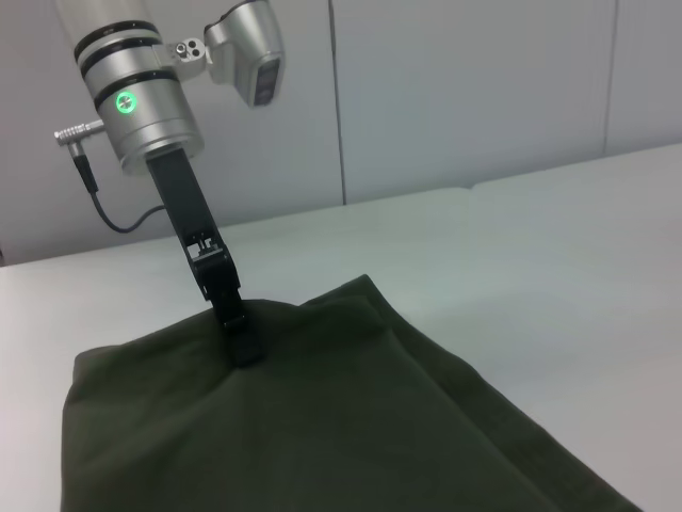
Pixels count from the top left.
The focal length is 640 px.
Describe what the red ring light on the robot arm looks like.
The ring light on the arm is green, not red.
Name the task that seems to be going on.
A robot arm handling cloth
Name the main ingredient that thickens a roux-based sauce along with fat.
Flour
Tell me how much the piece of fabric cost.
I can't tell what the fabric cost from the photo.
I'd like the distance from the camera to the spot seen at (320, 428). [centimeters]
39.1
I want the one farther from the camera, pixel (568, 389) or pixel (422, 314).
pixel (422, 314)
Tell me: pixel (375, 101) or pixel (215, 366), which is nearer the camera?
pixel (215, 366)
